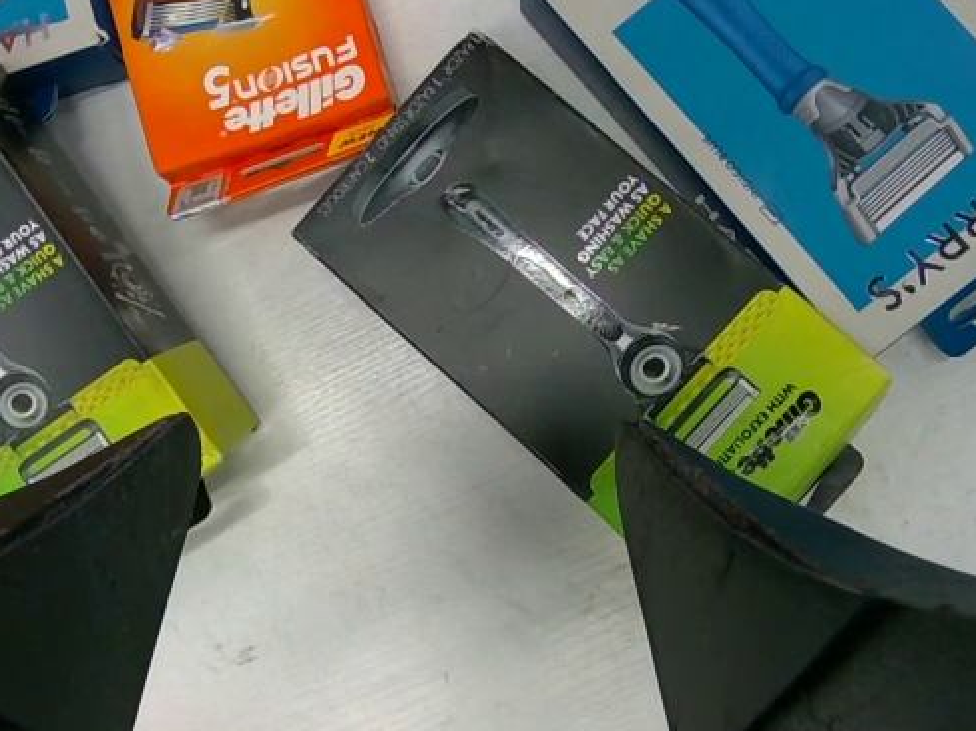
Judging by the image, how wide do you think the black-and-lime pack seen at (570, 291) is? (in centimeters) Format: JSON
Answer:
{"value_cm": 9.5}
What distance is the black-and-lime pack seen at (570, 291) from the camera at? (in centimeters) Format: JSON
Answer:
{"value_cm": 26.1}
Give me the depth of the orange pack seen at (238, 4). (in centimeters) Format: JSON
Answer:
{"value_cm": 31.2}
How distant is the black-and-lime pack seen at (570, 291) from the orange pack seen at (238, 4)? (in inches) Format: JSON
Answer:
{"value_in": 7.0}
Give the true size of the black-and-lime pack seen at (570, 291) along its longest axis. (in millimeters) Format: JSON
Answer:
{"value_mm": 184}
